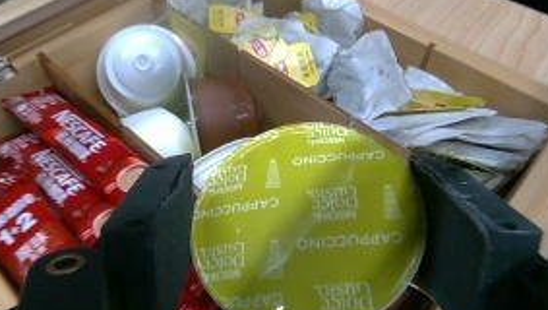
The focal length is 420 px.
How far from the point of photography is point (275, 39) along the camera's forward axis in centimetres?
23.4

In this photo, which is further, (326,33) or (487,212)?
(326,33)

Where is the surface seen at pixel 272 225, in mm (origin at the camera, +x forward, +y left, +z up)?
(80, 0, -13)

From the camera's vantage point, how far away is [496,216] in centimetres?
7.0

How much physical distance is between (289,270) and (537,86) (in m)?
0.176

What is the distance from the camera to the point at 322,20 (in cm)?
23.6

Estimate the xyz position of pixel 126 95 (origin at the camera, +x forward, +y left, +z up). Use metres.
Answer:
(0.204, 0.073, 0.029)

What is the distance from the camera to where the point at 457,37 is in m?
0.342

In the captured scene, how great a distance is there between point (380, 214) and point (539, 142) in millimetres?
142

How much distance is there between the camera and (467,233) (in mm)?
71

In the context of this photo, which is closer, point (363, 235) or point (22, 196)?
point (363, 235)

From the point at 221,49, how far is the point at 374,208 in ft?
0.517

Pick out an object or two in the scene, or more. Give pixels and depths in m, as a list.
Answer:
- green Dolce Gusto cappuccino capsule (308, 225): 0.079 m
- white capsules (142, 66): 0.201 m

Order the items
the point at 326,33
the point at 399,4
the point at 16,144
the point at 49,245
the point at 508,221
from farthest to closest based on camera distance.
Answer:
the point at 399,4 → the point at 326,33 → the point at 16,144 → the point at 49,245 → the point at 508,221

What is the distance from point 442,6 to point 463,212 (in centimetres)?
34.4

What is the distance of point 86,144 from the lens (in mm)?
168

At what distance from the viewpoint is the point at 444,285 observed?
77 mm

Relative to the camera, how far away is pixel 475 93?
0.208 metres
